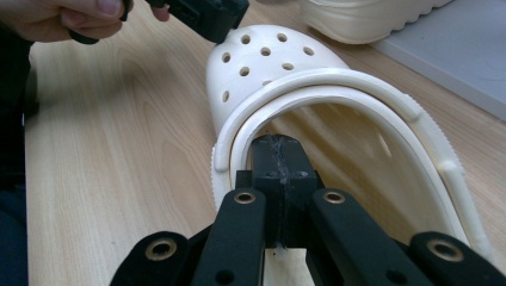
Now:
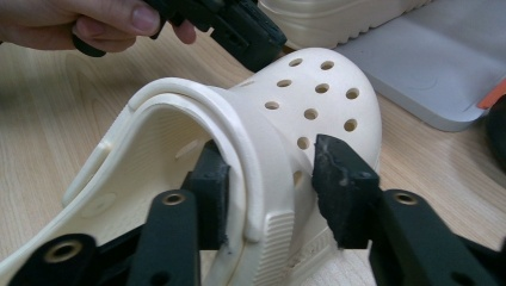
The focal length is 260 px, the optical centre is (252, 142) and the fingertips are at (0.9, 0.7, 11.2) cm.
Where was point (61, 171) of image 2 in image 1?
[118, 170]
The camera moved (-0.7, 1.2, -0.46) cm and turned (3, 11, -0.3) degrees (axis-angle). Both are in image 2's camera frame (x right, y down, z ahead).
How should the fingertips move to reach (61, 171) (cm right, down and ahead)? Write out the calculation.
In image 1: (118, 170)
Lens distortion: small
Without the rotation = (118, 170) rotated by (-3, -11, 0.3) degrees = (45, 188)
Disparity in y = 188 - 171 = 17 px
Pixels from centre = 188 - 142 = 46 px
Depth = (focal length * move down - pixels from centre * move ahead) / disparity = (260 * 1.2 - 46 * (-0.46)) / 17 = (312 - (-21.16)) / 17 = 333.16 / 17 = 19.6 cm
Right of the camera = (x - centre x) * depth / focal length = (61 - 252) * 19.6 / 260 = -14.4 cm
Down from the camera = (y - centre y) * depth / focal length = (171 - 142) * 19.6 / 260 = 2.2 cm
From the fingertips = (right, down, depth) - fingertips = (-14.4, 2.2, 19.6) - (0.9, 0.7, 11.2) = (-15.3, 1.5, 8.4) cm
Would the fingertips close on that exact spot? no
